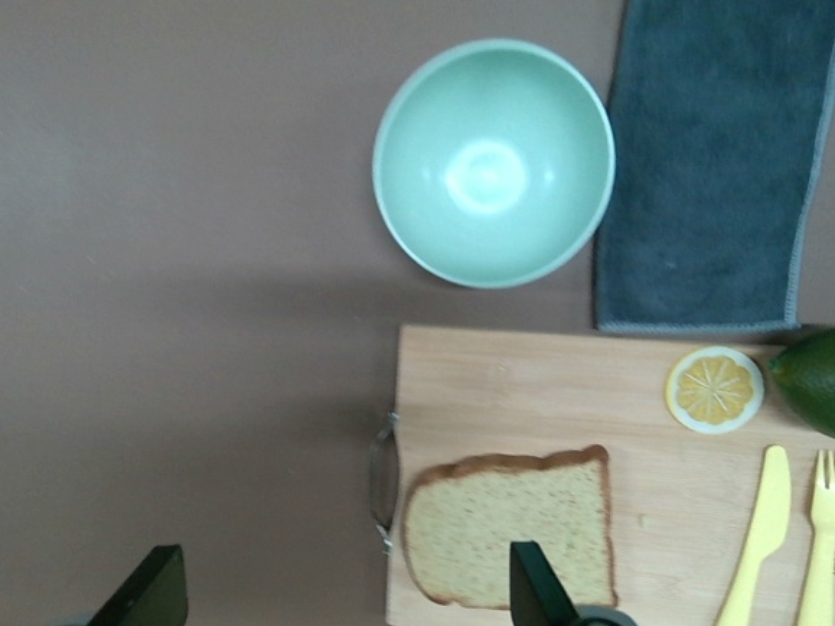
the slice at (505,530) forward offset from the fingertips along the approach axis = 211 mm
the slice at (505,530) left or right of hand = Right
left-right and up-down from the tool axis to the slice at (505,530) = 96 mm to the right, 91 mm down
